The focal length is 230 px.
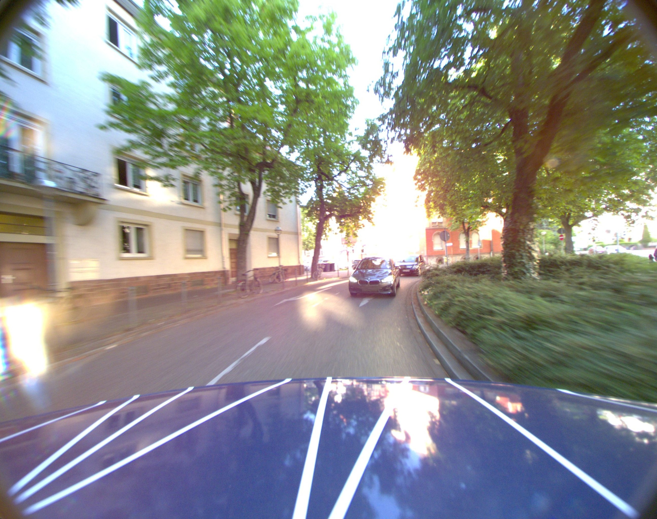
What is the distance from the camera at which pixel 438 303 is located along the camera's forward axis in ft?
18.5

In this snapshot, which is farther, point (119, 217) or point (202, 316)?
point (119, 217)

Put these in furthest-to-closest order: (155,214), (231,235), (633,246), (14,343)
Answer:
1. (633,246)
2. (231,235)
3. (155,214)
4. (14,343)

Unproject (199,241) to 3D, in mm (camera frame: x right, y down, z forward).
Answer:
(-7615, -1187, 13524)

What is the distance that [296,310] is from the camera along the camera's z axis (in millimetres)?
7633

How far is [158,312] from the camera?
791 centimetres

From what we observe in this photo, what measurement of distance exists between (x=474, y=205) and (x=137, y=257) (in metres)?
15.4

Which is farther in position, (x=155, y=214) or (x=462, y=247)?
(x=462, y=247)

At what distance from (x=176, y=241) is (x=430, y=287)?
12382 mm

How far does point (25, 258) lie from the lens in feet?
24.2

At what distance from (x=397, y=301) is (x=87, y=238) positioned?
1188 centimetres

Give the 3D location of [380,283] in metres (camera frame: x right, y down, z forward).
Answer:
(1.90, 0.81, 8.59)

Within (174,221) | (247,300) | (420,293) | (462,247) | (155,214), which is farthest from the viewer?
(462,247)

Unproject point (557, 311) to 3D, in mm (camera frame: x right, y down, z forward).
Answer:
(3810, 832, 3867)

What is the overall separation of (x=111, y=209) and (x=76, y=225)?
146 cm

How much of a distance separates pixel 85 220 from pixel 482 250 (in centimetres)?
4121

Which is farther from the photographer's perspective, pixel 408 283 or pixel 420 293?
pixel 408 283

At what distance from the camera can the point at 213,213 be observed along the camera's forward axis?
1427cm

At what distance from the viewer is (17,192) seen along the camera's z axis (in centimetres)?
651

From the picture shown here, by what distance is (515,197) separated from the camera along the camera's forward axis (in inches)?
246

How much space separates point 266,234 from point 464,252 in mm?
29938

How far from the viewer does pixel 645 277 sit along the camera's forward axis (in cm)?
604

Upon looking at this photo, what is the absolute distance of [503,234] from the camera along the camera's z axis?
649 centimetres
